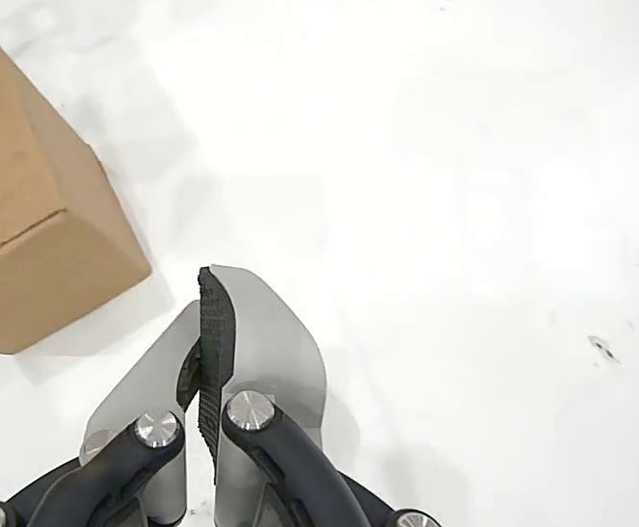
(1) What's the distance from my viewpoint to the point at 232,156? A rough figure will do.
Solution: Close to 220 mm.
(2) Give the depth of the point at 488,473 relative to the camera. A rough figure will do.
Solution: Somewhere near 179 mm.
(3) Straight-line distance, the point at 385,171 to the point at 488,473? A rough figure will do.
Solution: Looks like 128 mm.
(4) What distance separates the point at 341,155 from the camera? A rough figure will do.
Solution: Depth: 218 mm.
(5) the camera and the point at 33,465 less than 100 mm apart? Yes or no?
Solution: No
